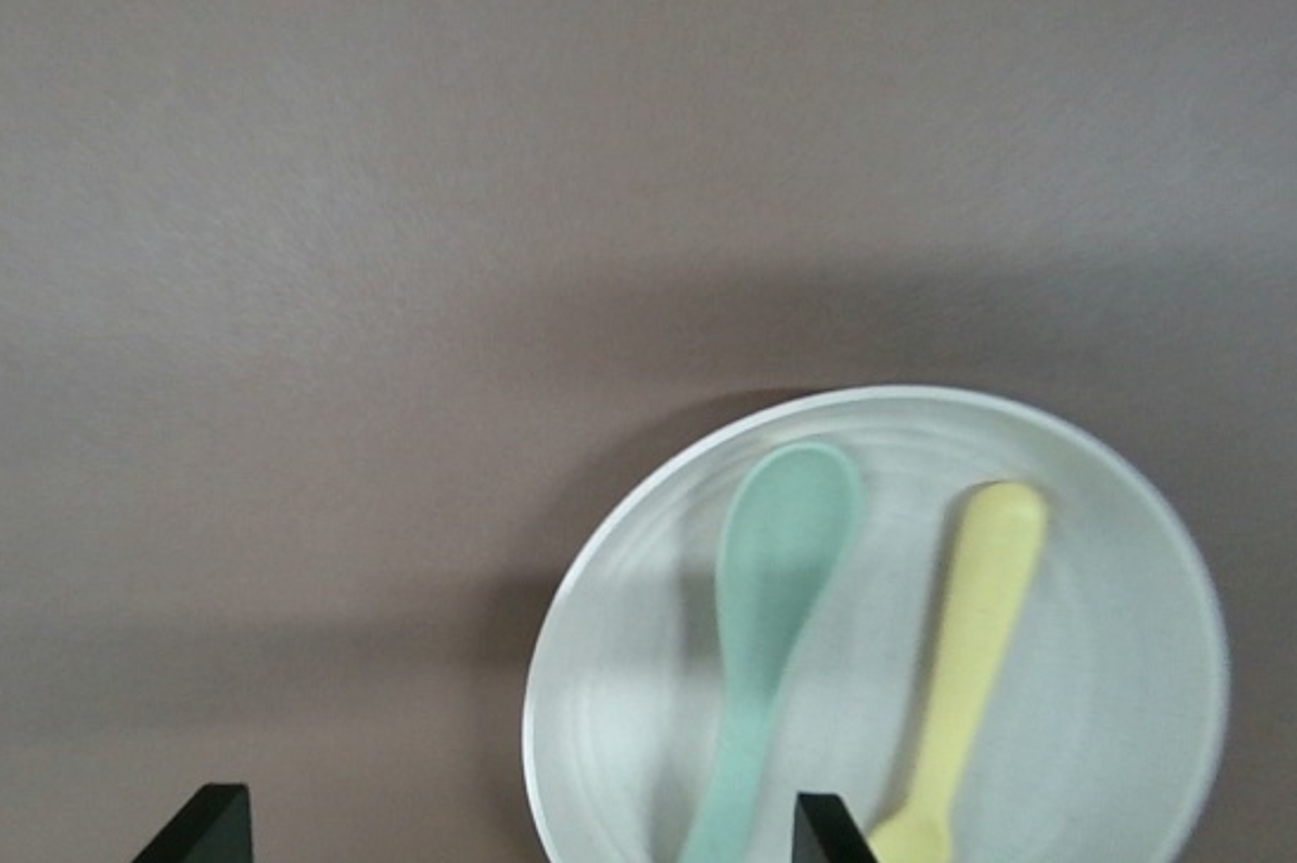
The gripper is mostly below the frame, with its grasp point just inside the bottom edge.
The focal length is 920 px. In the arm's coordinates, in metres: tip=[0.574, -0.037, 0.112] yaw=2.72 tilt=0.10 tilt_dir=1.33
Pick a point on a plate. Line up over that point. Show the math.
Plate: pixel (1099, 748)
Spot straight below the gripper: (537, 662)
Offset right in the image ≈ 0.172 m
Offset up in the image ≈ -0.041 m
Image right, in the arm's axes = (cos(yaw), sin(yaw)) = (cos(2.72), sin(2.72)) = (-0.912, 0.409)
Image up, in the arm's axes = (-sin(yaw), cos(yaw)) = (-0.409, -0.912)
Move = offset right × image right + offset up × image up = 0.172 × (-0.912, 0.409) + (-0.041) × (-0.409, -0.912) = (-0.140, 0.108) m
New position = tip + move = (0.574, -0.037) + (-0.140, 0.108) = (0.434, 0.071) m
Distance to move = √((-0.140)² + 0.108²) = 0.177 m
Lined up to begin with (within 0.02 m)? 0.177 ≥ 0.02, so no
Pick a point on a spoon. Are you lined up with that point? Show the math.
Spoon: pixel (793, 520)
Spot straight below the gripper: (537, 662)
Offset right in the image ≈ 0.071 m
Offset up in the image ≈ 0.037 m
Image right, in the arm's axes = (cos(yaw), sin(yaw)) = (cos(2.72), sin(2.72)) = (-0.912, 0.409)
Image up, in the arm's axes = (-sin(yaw), cos(yaw)) = (-0.409, -0.912)
Move = offset right × image right + offset up × image up = 0.071 × (-0.912, 0.409) + 0.037 × (-0.409, -0.912) = (-0.080, -0.005) m
New position = tip + move = (0.574, -0.037) + (-0.080, -0.005) = (0.494, -0.042) m
Distance to move = √((-0.080)² + (-0.005)²) = 0.080 m
Lined up (within 0.02 m)? 0.080 ≥ 0.02, so no
